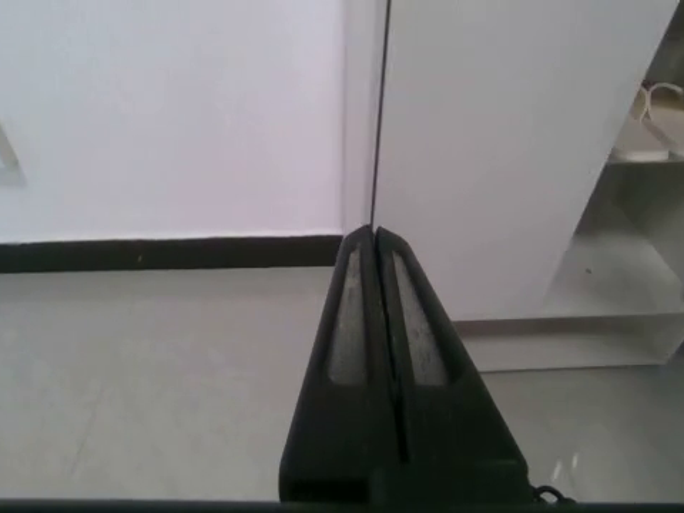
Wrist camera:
[INFO] the point at x=230, y=257 vs the point at x=12, y=411 closest: the point at x=12, y=411
[INFO] depth reading for the point at x=663, y=225: 26.3 in
[INFO] distance the point at x=270, y=314 to the point at x=663, y=225: 23.7 in
[INFO] line length the point at x=12, y=411 to the point at x=264, y=298: 15.2 in
[INFO] the point at x=4, y=337 depth value: 27.7 in
[INFO] the point at x=264, y=298 distance from viewpoint: 30.9 in
[INFO] camera depth of the point at x=284, y=61: 24.6 in
